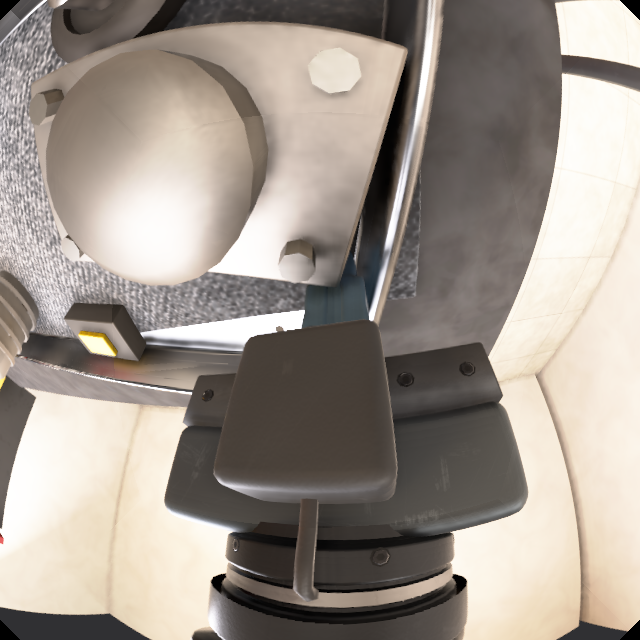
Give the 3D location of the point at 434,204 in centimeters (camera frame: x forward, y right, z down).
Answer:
(14.4, 7.2, -7.2)

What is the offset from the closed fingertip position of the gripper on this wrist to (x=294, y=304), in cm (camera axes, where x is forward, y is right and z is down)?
(4.3, -3.0, 1.8)

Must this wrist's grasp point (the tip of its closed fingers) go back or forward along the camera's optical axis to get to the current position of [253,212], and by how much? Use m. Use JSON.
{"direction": "back", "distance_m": 0.067}

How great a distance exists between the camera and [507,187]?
0.419 feet

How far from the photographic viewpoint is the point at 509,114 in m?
0.092

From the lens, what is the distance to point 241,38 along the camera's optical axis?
0.139 ft

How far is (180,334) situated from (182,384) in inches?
1.87

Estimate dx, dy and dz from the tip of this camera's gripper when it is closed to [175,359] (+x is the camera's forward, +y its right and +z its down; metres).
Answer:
(0.081, -0.156, 0.069)

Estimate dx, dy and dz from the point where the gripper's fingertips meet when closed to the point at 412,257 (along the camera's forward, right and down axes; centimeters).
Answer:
(1.0, 5.0, -1.2)

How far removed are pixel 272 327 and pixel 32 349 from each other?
38.0 cm

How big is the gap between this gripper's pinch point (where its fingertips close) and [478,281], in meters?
0.124

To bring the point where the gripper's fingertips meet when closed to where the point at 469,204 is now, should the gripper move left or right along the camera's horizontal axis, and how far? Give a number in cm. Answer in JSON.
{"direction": "right", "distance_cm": 8.6}

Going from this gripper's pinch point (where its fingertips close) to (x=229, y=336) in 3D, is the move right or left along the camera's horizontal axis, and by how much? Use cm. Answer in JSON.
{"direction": "left", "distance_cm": 9.3}

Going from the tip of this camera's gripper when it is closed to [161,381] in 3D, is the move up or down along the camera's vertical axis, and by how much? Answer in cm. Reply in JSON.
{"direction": "down", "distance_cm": 8.9}

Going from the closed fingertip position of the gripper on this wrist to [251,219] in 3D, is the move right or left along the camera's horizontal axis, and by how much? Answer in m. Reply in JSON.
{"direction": "left", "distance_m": 0.036}

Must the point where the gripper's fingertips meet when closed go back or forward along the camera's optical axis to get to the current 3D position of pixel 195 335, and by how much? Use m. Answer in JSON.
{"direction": "forward", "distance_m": 0.074}

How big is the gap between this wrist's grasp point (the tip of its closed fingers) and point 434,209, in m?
0.074

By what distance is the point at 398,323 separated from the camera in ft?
0.745

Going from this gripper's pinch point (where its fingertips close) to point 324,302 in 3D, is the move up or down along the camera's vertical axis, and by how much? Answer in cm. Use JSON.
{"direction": "down", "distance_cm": 2.2}

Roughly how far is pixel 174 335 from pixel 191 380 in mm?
47
